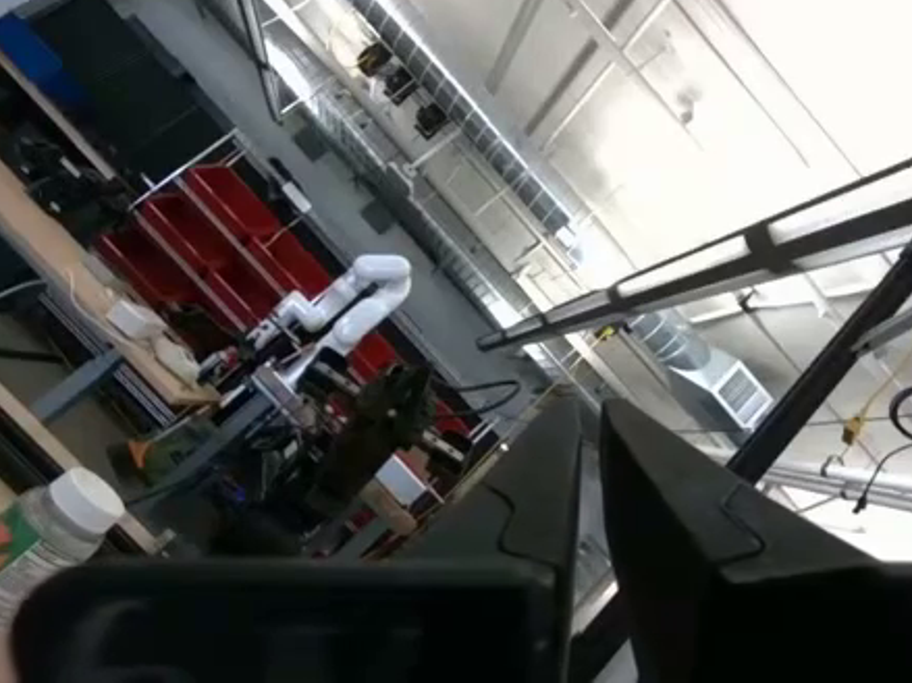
how long is the thing, the white cap
47 mm.
How much distance lies between the small bottle at 44,536 and the white cap at 86,499, point to point?
33 mm.
the depth at the white cap?
467 mm.
Please report the distance between the lens and the small bottle.
455 mm.
